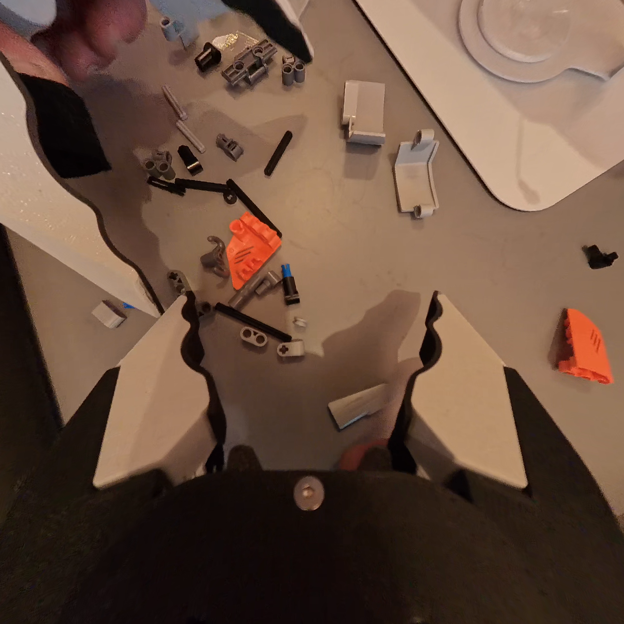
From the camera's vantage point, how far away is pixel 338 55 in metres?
0.176

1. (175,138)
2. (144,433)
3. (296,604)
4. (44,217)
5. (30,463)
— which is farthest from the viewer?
(175,138)

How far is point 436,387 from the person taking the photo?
0.076m

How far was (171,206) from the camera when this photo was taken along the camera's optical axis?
158 millimetres

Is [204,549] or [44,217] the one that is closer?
[204,549]

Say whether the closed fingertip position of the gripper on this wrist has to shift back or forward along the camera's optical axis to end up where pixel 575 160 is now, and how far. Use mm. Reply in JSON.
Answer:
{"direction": "forward", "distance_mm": 20}

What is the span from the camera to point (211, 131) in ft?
0.541

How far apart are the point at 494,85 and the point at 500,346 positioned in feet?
0.570

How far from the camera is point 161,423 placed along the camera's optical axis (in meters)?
0.065

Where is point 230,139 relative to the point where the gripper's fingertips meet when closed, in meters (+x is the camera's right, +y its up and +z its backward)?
(-0.050, 0.089, -0.005)

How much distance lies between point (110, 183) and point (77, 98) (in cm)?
6.2

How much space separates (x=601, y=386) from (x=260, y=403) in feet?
0.671

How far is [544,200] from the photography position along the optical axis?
0.552 ft

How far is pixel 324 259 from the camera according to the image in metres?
0.160

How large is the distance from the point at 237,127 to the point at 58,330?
0.522ft

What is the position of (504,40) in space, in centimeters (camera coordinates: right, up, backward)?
(12.5, 17.6, -17.0)

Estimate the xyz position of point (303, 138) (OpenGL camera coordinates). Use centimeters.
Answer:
(-0.6, 11.2, -16.8)

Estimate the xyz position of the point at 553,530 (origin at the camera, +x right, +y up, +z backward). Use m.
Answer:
(0.044, -0.040, -0.048)

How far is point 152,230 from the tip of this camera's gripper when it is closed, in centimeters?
10.1

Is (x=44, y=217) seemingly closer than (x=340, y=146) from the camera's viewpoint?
Yes

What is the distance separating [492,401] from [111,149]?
22.9 cm

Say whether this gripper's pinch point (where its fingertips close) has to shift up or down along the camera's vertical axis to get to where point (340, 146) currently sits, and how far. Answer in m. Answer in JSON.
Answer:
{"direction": "up", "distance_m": 0.092}

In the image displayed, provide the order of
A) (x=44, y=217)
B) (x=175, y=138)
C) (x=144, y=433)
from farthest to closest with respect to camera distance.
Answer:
(x=175, y=138)
(x=44, y=217)
(x=144, y=433)

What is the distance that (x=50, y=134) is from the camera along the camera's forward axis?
0.099 metres

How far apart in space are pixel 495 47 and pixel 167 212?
0.773 feet

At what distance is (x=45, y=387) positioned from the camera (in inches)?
5.39

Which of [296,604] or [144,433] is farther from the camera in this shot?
[144,433]
